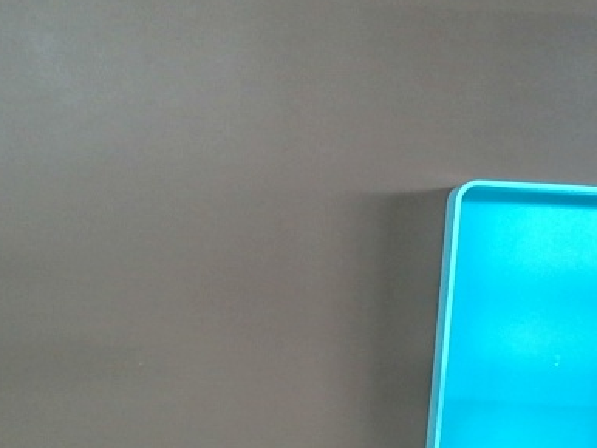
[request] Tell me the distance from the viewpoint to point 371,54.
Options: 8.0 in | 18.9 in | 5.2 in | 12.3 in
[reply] 18.9 in
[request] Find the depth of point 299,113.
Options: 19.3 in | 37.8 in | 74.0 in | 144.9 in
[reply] 19.3 in
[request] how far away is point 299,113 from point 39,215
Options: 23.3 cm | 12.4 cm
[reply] 23.3 cm
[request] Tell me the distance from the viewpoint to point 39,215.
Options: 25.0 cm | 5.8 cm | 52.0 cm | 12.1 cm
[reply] 52.0 cm
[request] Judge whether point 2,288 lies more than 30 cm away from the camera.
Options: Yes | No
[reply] Yes
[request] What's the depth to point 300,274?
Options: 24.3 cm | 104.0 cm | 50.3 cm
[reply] 50.3 cm
